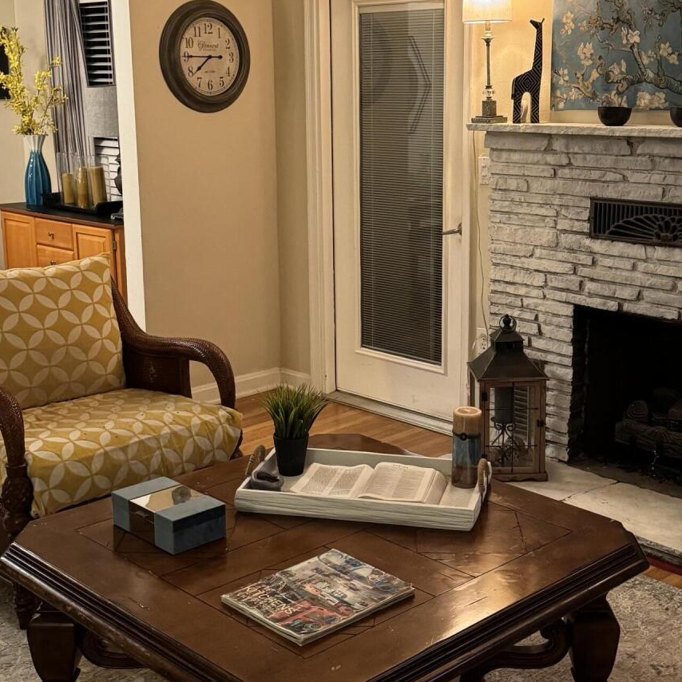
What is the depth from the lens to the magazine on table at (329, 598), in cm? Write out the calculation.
Edges: (221, 599), (414, 592)
Real size across the view ~ 39.3 cm
Apparent size = sqrt((414 - 221)**2 + (599 - 592)**2) = 193 px
Focal length ~ 1100 px
Distance = focal length * real size / apparent size = 1100 * 39.3 / 193 = 224.0 cm
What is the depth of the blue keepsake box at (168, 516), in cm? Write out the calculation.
Edges: (113, 492), (223, 539)
Real size across the view ~ 27.3 cm
Apparent size = sqrt((223 - 113)**2 + (539 - 492)**2) = 120 px
Distance = focal length * real size / apparent size = 1100 * 27.3 / 120 = 250.2 cm
